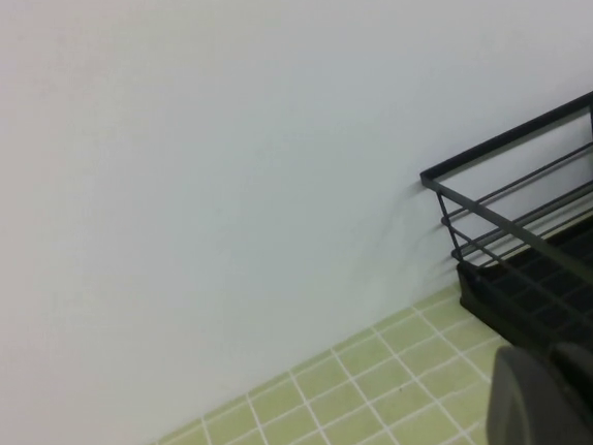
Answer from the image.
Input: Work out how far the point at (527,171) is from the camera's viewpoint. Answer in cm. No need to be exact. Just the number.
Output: 65
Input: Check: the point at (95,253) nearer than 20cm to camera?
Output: no
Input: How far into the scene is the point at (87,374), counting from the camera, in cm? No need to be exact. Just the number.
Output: 56
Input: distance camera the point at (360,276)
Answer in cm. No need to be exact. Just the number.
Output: 62
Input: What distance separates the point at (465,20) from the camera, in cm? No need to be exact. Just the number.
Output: 56
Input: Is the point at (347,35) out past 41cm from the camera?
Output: yes
